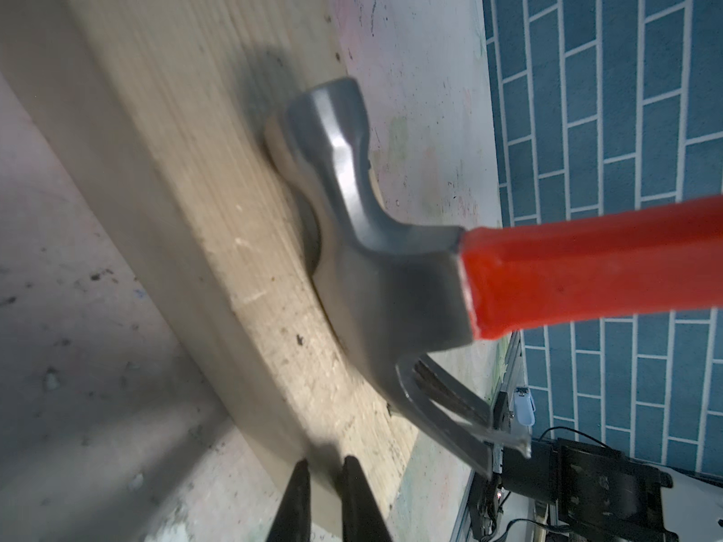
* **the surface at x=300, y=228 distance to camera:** 3.1 in.
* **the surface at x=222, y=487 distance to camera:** 3.8 in.
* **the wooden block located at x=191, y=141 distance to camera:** 2.3 in.
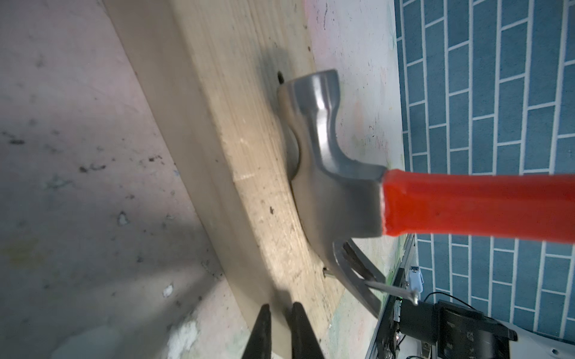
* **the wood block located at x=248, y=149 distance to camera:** 2.9 in.
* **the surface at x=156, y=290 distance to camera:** 3.4 in.
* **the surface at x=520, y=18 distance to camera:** 15.3 in.
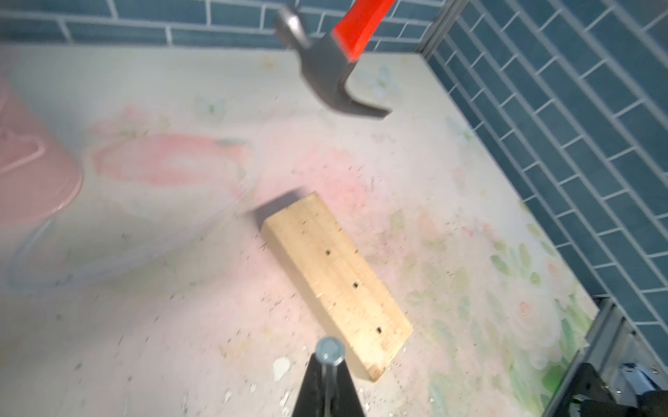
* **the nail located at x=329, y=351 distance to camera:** 3.4 in.
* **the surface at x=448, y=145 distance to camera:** 20.6 in.
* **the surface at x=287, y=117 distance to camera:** 15.0 in.
